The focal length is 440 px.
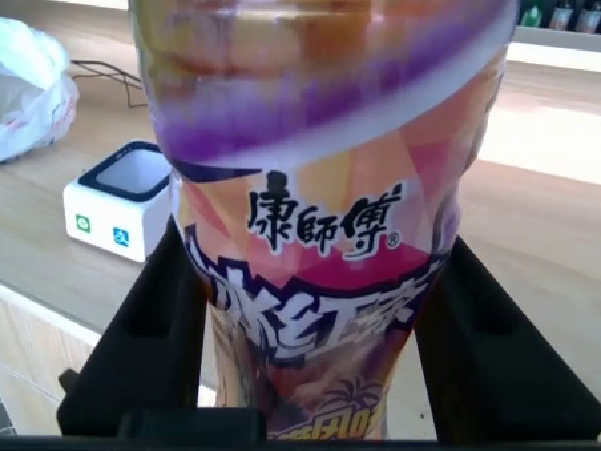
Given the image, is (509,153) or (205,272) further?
(509,153)

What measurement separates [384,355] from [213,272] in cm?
4.2

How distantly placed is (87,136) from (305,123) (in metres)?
0.66

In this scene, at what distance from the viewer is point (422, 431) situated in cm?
28.9

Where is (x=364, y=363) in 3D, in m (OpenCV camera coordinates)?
(0.014, 0.030, 0.096)

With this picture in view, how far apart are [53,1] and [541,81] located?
0.86 metres

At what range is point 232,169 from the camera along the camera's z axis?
6.9 centimetres

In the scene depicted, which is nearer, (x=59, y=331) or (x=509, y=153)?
(x=59, y=331)

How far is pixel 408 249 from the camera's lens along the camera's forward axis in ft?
0.26

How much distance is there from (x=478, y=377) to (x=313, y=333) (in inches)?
1.17

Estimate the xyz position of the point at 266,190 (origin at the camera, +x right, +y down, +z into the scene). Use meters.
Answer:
(-0.005, -0.006, 0.070)

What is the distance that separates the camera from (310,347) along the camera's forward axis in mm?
89

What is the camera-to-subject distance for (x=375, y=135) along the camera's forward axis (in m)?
0.07

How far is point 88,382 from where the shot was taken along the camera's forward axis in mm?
70

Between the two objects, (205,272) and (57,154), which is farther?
(57,154)

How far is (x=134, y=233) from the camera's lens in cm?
37.3

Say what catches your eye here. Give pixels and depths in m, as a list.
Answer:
- orange drink bottle [330,209]: 0.071 m
- scanner box [122,200]: 0.372 m

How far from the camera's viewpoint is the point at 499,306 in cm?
8.8
